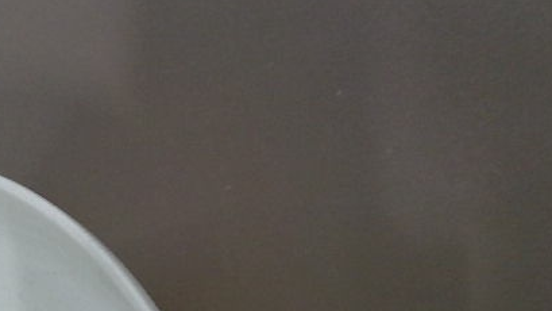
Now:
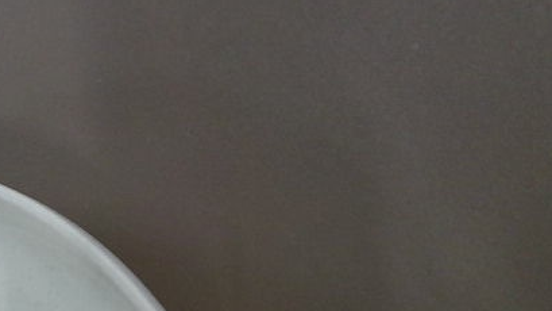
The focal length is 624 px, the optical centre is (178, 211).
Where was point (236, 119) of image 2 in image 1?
[112, 228]
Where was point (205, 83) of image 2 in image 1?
[90, 198]
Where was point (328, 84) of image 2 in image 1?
[173, 207]
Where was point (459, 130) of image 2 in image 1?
[260, 248]
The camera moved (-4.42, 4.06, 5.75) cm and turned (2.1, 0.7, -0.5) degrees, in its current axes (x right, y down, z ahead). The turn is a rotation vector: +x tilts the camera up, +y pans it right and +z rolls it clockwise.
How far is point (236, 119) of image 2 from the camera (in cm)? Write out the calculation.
Match in image 1: (112, 228)
Lens distortion: small
Without the rotation = (112, 228) rotated by (-2.1, -0.7, 0.5) degrees = (104, 250)
Parallax in x = 104 − 236 = -132 px
Pixels from centre = 104 − 178 = -74 px
Depth = (focal length × move right − pixels from centre × move ahead) / parallax = (624 × (-4.42) − (-74) × 5.75) / (-132) = (-2758.08 − (-425.5)) / (-132) = -2332.58 / (-132) = 17.7 cm
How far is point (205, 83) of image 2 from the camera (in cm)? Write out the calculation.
Match in image 1: (90, 198)
Lens distortion: small
Without the rotation = (90, 198) rotated by (-2.1, -0.7, 0.5) degrees = (82, 220)
Parallax in y = 220 − 83 = 137 px
Pixels from centre = 220 − 211 = 9 px
Depth = (focal length × move down − pixels from centre × move ahead) / parallax = (624 × 4.06 − 9 × 5.75) / 137 = (2533.44 − 51.75) / 137 = 2481.69 / 137 = 18.1 cm
